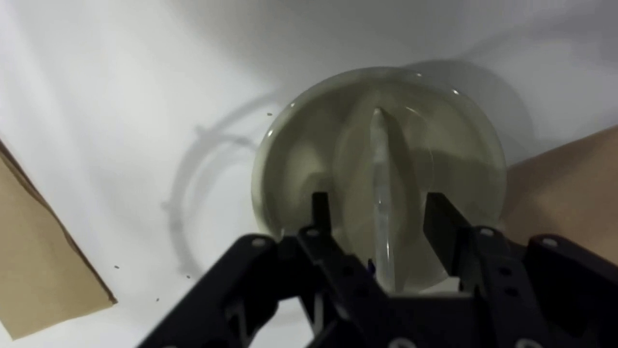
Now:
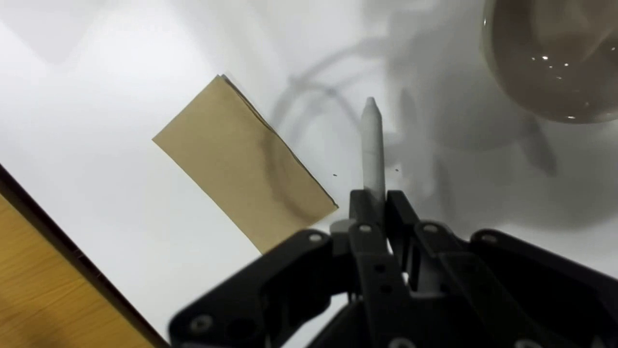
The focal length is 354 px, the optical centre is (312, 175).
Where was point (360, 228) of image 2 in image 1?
on the gripper
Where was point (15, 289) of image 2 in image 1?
out of view
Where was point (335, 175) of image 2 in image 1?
[117, 267]
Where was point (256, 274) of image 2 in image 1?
on the gripper
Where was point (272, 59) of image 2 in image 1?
[52, 122]
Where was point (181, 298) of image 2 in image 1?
out of view
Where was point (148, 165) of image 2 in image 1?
out of view
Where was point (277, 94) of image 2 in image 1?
[55, 162]
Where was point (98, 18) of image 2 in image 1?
out of view
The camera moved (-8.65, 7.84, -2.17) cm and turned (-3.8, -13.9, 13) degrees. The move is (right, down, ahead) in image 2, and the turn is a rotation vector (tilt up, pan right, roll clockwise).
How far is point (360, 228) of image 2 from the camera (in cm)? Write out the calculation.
Same point in image 1: it moves with the camera, so can't triangulate
Depth ≈ 12.9 cm
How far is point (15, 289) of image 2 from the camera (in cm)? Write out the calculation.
Same point in image 1: out of view, so can't triangulate
Depth ≈ 46.8 cm
